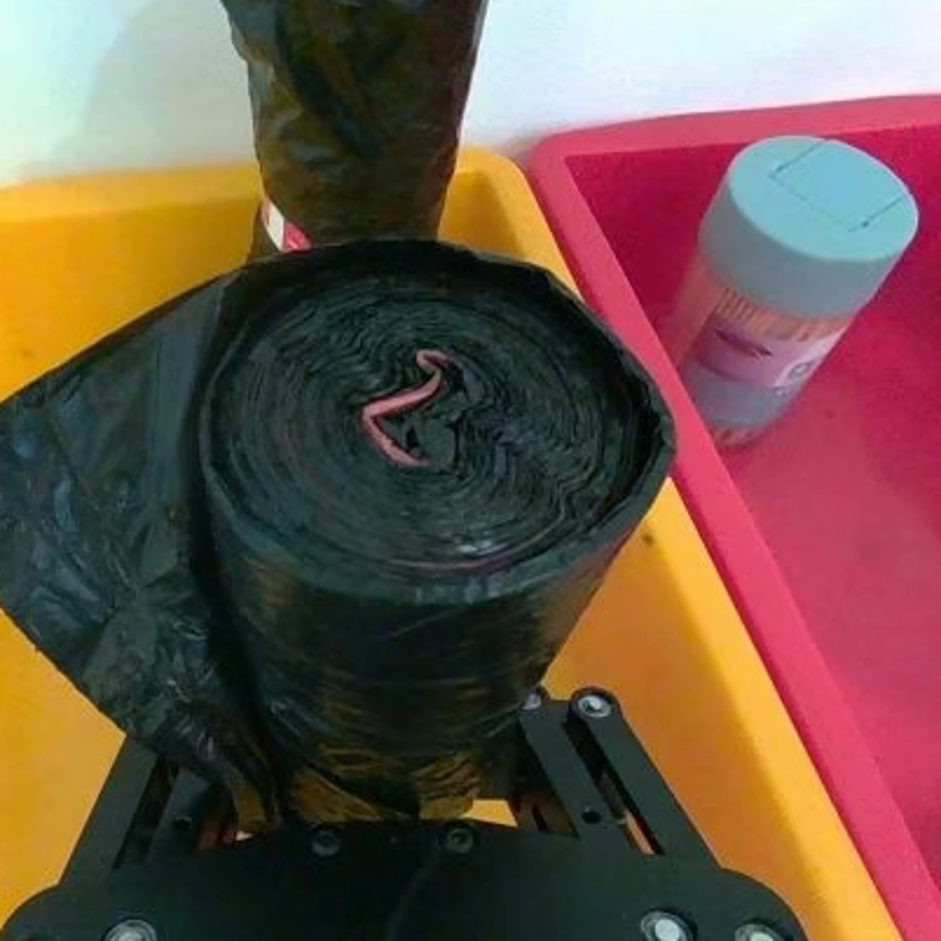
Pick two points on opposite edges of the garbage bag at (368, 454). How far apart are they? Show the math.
True size ≈ 8.1 cm
Edges: (107, 716), (549, 274)
Size in the image = √((549 − 107)² + (716 − 274)²) = 625 px
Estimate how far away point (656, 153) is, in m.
0.279
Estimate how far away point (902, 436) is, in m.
0.318
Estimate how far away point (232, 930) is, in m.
0.104
